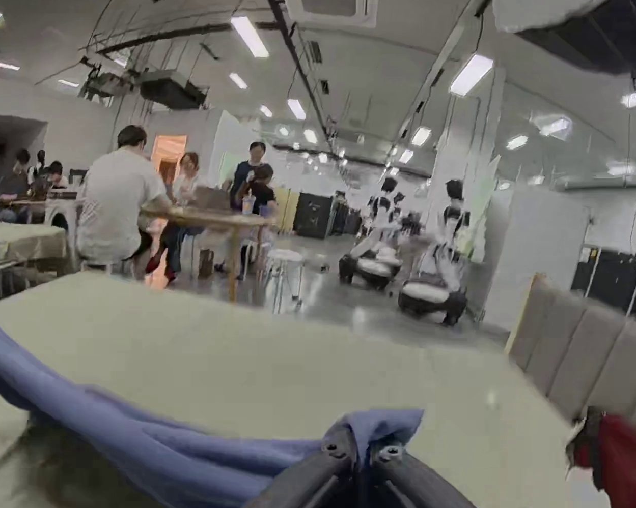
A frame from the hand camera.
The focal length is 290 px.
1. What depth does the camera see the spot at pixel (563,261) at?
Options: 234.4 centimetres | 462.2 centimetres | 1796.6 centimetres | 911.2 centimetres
234.4 centimetres
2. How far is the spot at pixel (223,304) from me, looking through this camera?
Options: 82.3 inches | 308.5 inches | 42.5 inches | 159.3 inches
42.5 inches
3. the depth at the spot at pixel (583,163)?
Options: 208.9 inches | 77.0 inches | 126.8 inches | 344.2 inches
208.9 inches
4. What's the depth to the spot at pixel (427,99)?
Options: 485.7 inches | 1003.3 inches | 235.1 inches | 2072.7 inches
235.1 inches
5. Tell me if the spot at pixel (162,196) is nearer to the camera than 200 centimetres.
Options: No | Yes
Yes
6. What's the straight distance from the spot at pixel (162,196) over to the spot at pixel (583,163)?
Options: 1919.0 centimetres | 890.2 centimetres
890.2 centimetres
